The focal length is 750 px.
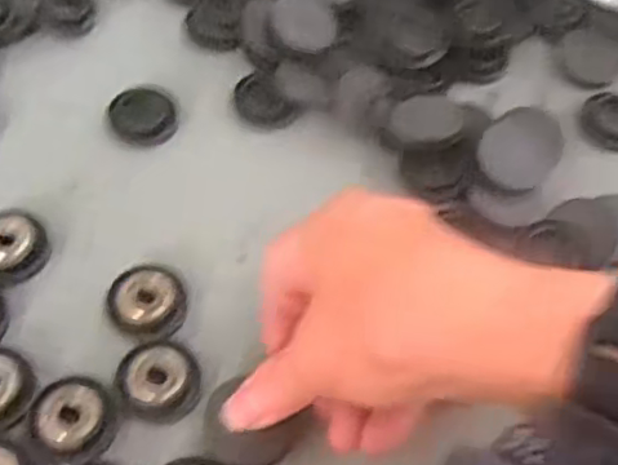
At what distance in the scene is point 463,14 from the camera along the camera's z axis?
15.12 inches

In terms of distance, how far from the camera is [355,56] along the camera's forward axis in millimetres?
366

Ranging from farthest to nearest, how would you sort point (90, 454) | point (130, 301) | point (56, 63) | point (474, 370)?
point (56, 63)
point (130, 301)
point (90, 454)
point (474, 370)

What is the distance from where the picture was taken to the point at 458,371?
0.657ft

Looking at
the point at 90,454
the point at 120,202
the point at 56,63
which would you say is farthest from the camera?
the point at 56,63

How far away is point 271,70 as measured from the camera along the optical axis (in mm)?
358

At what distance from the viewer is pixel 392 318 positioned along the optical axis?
0.208 m

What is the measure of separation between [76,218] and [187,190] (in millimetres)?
50

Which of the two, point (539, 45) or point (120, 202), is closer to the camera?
point (120, 202)

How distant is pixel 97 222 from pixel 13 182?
0.145 ft

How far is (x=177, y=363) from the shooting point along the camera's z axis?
28.8cm

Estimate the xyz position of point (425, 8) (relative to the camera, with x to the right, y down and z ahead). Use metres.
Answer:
(0.059, -0.114, 0.385)

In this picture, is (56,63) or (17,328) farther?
(56,63)

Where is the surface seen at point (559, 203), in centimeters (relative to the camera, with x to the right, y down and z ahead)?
(10.9, -1.3, 32.6)

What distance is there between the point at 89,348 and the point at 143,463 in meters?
0.051

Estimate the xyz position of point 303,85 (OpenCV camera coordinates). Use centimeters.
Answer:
(-0.2, -7.0, 35.9)

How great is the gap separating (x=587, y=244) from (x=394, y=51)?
0.131 m

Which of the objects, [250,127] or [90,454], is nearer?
[90,454]

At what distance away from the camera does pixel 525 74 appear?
379 millimetres

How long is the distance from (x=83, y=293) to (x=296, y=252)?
0.342 feet

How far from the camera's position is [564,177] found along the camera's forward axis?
33.7 cm

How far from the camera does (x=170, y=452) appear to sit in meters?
0.277

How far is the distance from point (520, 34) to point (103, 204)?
22.3cm
